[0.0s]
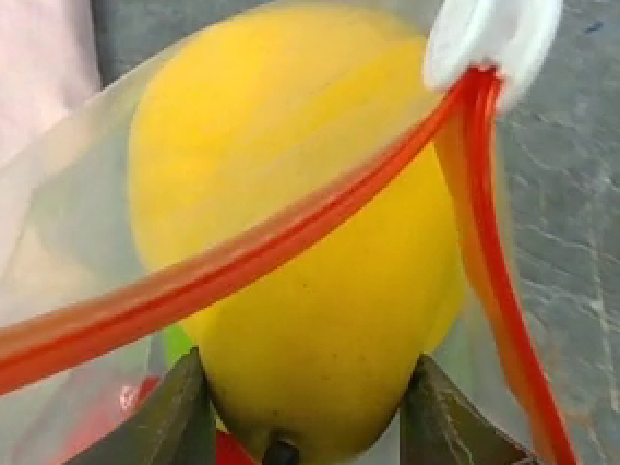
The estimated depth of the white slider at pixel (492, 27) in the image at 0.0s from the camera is 133 millimeters.
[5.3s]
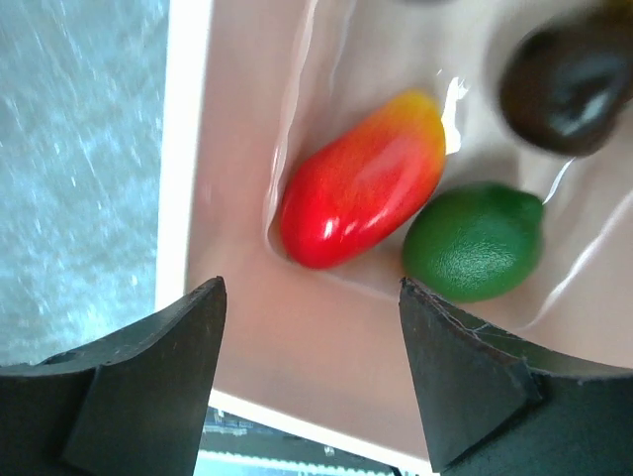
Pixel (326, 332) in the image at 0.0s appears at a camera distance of 131 millimeters.
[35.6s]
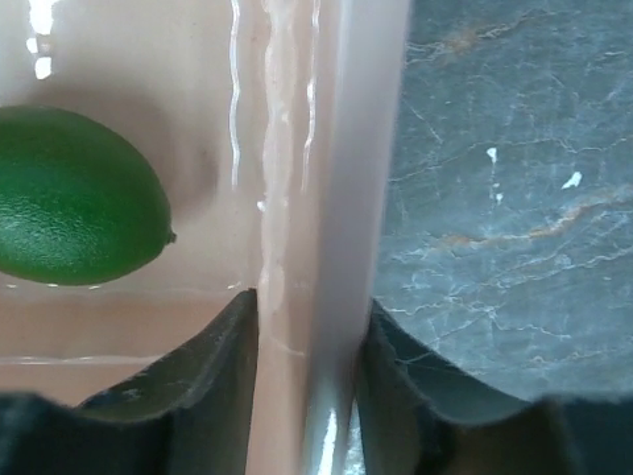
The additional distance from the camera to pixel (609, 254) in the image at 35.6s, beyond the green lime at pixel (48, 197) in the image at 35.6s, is 125 millimeters.
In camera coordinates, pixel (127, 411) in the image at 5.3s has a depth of 72 millimeters.
